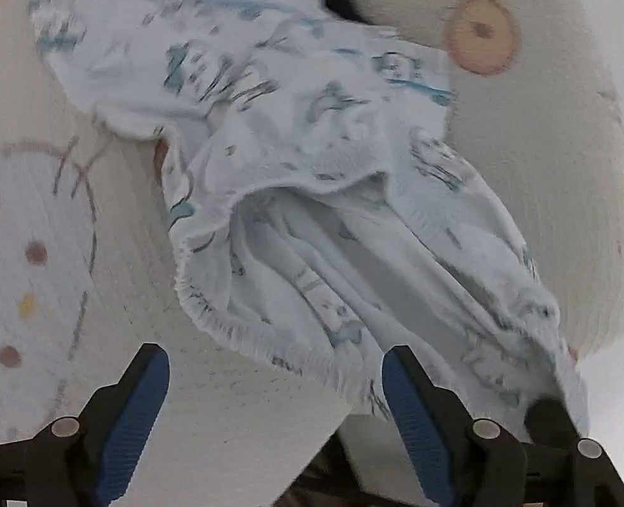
### Okay, how far behind the point at column 500, row 12 does the point at column 430, row 48 sit? (Unit: centimeters) Just the number.
3.8

### Tell me the distance from the viewpoint to the point at column 326, row 421. (Unit: centimeters) Just the number.
26.9

### For this image, determine the depth of the point at column 116, row 212. (Unit: centimeters) Just the number.
16.4

### does the point at column 156, row 457 sit further than 30 cm away from the lens
no

### Range to the point at column 216, row 419? (Unit: centimeters) Just the number.
19.6

### how about the point at column 534, row 112, is it farther than 9 cm from the camera
yes

